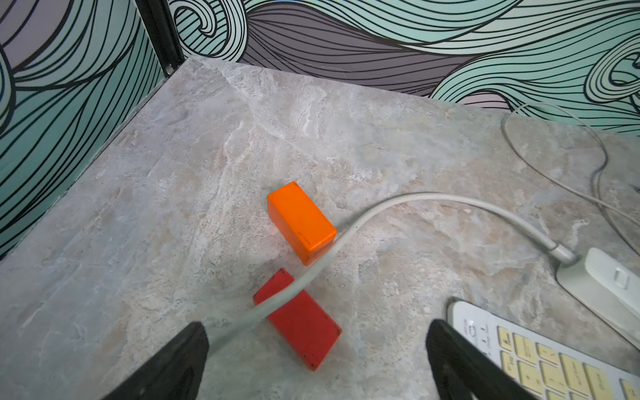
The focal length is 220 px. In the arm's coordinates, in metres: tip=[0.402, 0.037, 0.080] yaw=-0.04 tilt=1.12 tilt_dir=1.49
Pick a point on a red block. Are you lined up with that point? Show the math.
Red block: pixel (305, 341)
Spot straight below the gripper: (307, 349)
Offset right in the picture: about -0.001 m
Offset up in the picture: about 0.005 m
Picture right, in the arm's axes = (cos(yaw), sin(yaw)) = (cos(-0.04), sin(-0.04)) = (0.999, -0.040)
Picture up, in the arm's axes = (-sin(yaw), cos(yaw)) = (0.040, 0.999)
Move = offset right * picture right + offset up * picture up = -0.001 * (0.999, -0.040) + 0.005 * (0.040, 0.999) = (-0.001, 0.005) m
Goal = tip + move = (0.402, 0.037) + (-0.001, 0.005) = (0.401, 0.042) m
Distance to move = sqrt((-0.001)^2 + 0.005^2) = 0.005 m
Lined up (within 0.02 m)? 0.005 < 0.02, so yes
